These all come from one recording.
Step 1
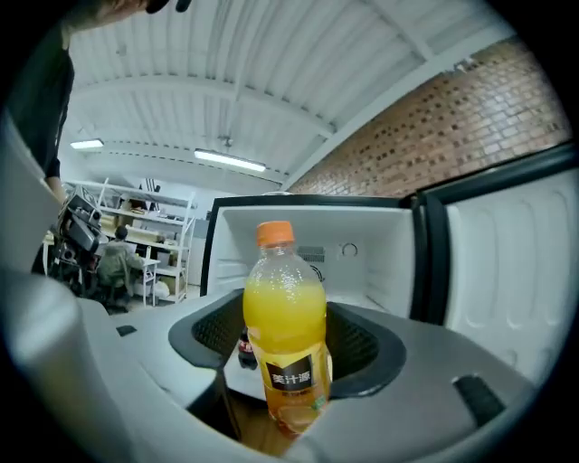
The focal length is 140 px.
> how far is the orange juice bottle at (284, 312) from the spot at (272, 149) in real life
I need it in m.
2.67 m
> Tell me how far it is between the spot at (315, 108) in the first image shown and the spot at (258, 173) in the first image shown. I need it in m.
1.85 m
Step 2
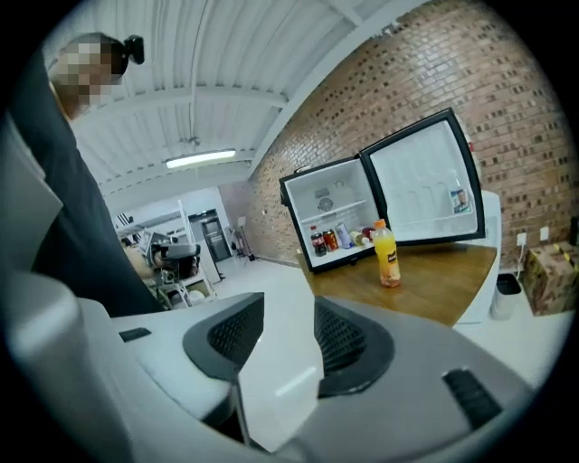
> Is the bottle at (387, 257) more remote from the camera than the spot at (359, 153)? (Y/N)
N
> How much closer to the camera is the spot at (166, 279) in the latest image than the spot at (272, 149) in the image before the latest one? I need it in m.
2.04 m
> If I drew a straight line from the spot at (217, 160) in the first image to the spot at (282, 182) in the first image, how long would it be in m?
1.53 m
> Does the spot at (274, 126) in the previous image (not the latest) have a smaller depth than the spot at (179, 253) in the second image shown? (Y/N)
N
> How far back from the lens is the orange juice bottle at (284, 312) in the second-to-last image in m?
0.07 m
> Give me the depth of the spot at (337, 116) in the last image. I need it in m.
1.22 m
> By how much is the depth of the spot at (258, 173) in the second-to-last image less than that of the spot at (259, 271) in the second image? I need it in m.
0.67 m
